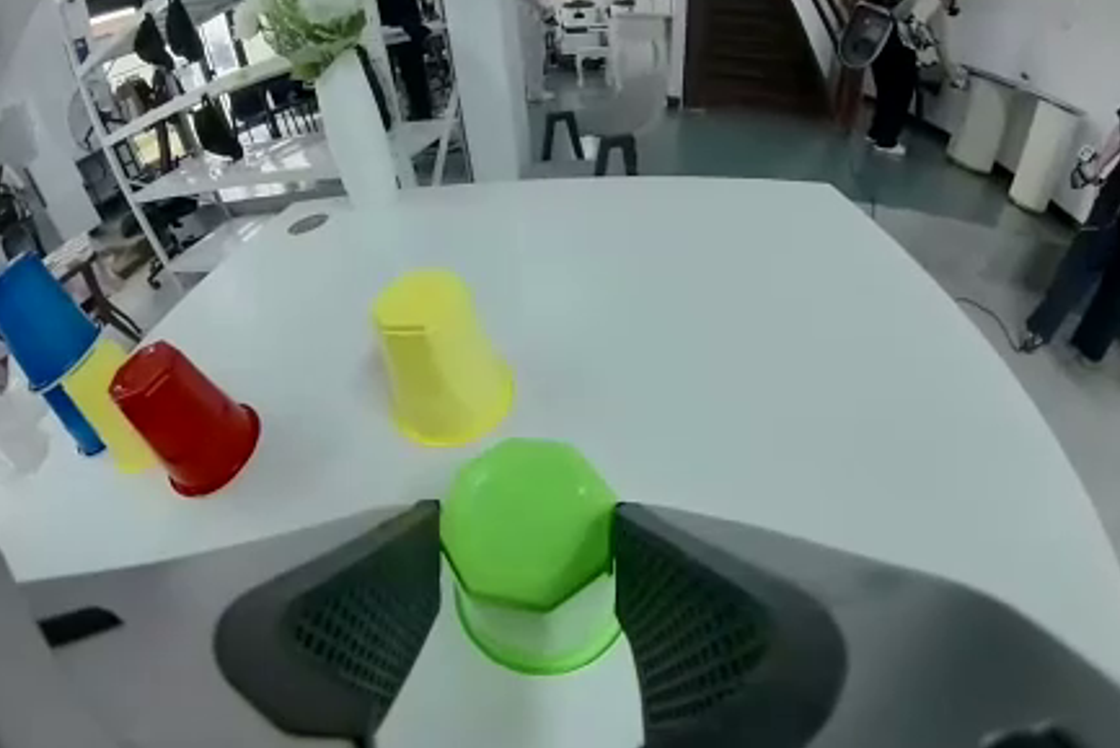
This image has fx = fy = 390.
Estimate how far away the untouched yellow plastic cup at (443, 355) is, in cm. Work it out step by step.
Actual size ≈ 9.6 cm
Endpoints: (427, 271), (461, 444)
Size in pixels = √((461 - 427)² + (444 - 271)²) = 176 px
Distance = focal length × actual size / size in pixels = 390 × 9.6 / 176 = 21.3 cm
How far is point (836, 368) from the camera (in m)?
0.223
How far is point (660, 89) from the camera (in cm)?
121.4
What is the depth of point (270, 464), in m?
0.205
